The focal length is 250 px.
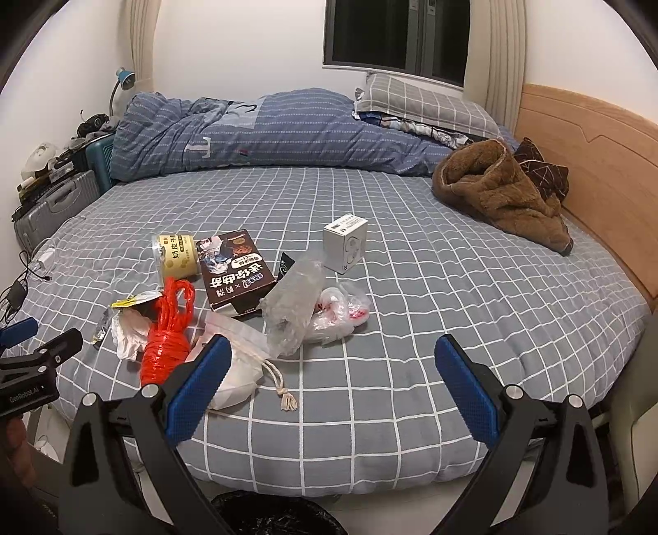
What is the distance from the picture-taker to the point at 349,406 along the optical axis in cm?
22.5

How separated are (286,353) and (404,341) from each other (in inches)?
5.86

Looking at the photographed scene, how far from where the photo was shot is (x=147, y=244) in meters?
0.437

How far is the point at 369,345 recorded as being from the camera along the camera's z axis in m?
0.288

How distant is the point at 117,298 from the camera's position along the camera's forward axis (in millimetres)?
301

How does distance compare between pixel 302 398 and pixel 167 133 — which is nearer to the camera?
pixel 302 398

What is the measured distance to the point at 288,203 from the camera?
0.628 m

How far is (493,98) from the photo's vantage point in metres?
0.942

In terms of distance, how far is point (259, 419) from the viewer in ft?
0.672

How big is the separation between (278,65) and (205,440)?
1.415 m

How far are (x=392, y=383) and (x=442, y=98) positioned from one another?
1150mm

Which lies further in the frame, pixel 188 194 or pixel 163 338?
pixel 188 194

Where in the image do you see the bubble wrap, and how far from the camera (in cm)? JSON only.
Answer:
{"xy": [294, 300], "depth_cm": 23.2}

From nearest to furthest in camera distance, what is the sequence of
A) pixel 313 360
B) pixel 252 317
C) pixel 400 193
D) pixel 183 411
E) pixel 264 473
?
1. pixel 183 411
2. pixel 264 473
3. pixel 313 360
4. pixel 252 317
5. pixel 400 193

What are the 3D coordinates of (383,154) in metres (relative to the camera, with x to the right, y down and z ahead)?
(0.181, -0.422, 0.858)

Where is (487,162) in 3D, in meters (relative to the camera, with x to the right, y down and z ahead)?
(0.434, -0.302, 0.584)

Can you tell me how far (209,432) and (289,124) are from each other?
2.998 ft

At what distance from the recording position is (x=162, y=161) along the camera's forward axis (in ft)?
2.631
